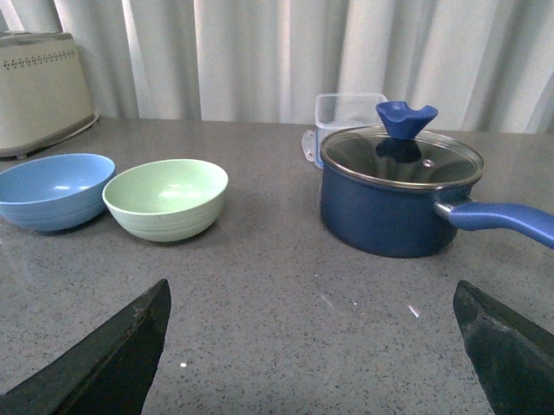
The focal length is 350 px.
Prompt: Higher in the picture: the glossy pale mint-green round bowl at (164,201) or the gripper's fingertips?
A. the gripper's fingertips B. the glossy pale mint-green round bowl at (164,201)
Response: B

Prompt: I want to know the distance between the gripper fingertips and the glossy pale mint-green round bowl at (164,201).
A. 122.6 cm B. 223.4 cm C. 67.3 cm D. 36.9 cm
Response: D

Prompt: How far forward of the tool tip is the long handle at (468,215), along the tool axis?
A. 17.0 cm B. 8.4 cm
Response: A

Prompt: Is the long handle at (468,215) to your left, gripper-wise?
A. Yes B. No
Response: B

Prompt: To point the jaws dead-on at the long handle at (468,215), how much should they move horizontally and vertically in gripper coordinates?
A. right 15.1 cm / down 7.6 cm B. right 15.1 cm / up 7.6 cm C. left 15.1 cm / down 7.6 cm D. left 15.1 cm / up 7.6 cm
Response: A

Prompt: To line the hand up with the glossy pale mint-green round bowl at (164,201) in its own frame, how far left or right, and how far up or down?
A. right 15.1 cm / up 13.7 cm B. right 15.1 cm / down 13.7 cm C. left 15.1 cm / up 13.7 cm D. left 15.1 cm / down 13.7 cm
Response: D

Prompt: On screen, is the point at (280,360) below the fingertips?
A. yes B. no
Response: A

